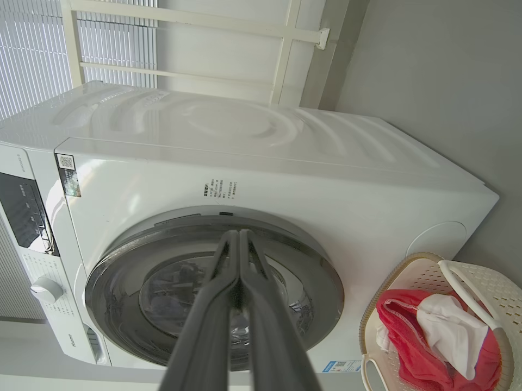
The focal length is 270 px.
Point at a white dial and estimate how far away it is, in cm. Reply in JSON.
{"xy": [46, 289], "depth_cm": 49.2}
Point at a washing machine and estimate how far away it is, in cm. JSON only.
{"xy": [133, 170], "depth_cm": 37.1}
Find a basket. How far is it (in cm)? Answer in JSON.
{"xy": [515, 333], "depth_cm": 30.0}
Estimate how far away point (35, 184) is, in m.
0.380
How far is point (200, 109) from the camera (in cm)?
59.6
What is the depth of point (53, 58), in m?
1.171
